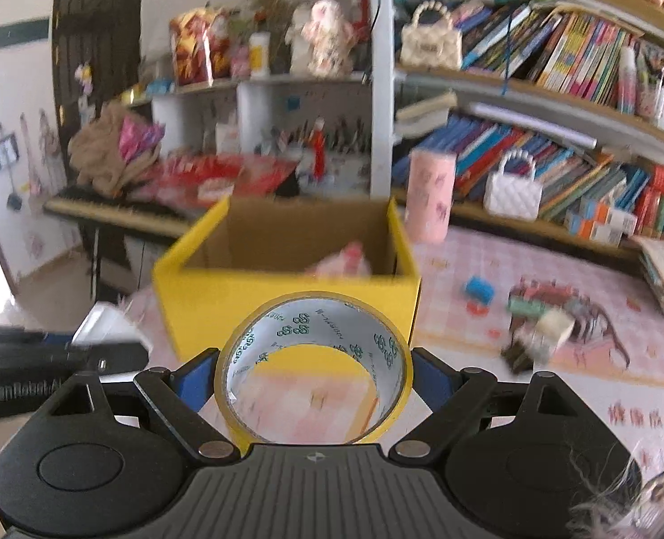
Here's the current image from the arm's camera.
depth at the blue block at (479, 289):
17.2in
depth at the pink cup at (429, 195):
22.2in
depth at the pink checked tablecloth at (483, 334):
15.1in
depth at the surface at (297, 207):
17.9in
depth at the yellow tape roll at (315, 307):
5.7in
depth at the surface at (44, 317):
56.8in
